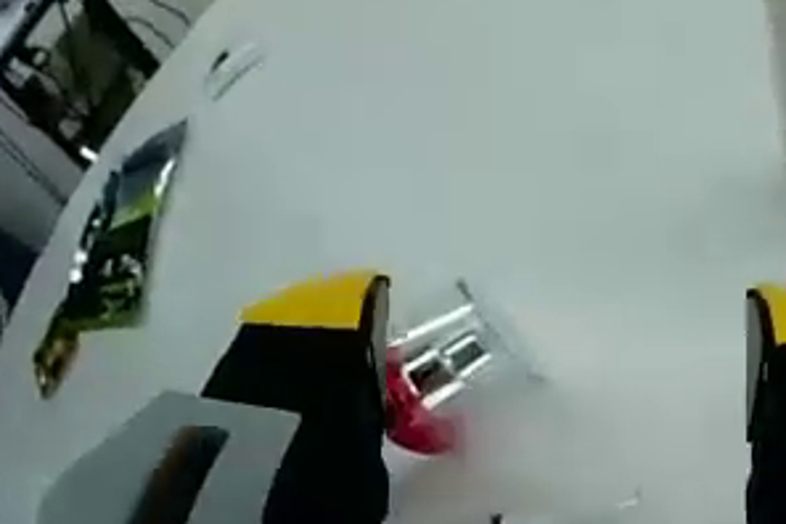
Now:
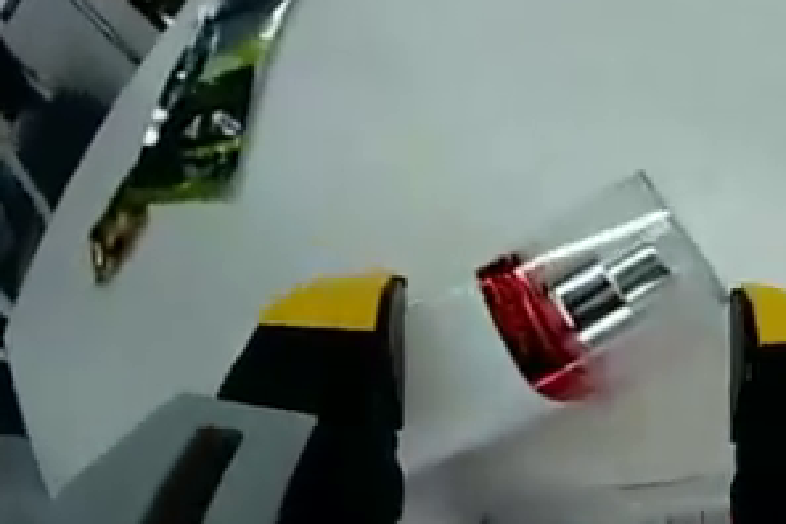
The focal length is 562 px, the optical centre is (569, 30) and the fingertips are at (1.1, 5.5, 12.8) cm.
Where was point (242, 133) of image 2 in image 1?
[144, 272]
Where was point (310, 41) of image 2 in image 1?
[195, 193]
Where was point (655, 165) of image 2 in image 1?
[472, 272]
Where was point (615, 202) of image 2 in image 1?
[445, 299]
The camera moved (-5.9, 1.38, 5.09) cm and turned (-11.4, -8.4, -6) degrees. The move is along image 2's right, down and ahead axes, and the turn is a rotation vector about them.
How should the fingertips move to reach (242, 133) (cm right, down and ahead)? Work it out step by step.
In image 1: (144, 272)
Lens distortion: too large to triangulate
Depth by eye ≈ 23.8 cm
Right of the camera ≈ -16.0 cm
Down from the camera ≈ 5.0 cm
From the fingertips = (right, down, depth) − fingertips = (-16.0, 5.0, 23.8) − (1.1, 5.5, 12.8) = (-17.1, -0.5, 11.0) cm
If I closed now, would that point be between the fingertips? no
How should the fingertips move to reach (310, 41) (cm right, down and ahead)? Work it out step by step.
In image 1: (195, 193)
Lens distortion: too large to triangulate
Depth by eye ≈ 26.9 cm
Right of the camera ≈ -13.4 cm
Down from the camera ≈ 0.5 cm
From the fingertips = (right, down, depth) − fingertips = (-13.4, 0.5, 26.9) − (1.1, 5.5, 12.8) = (-14.5, -5.0, 14.1) cm
If I closed now, would that point be between the fingertips? no
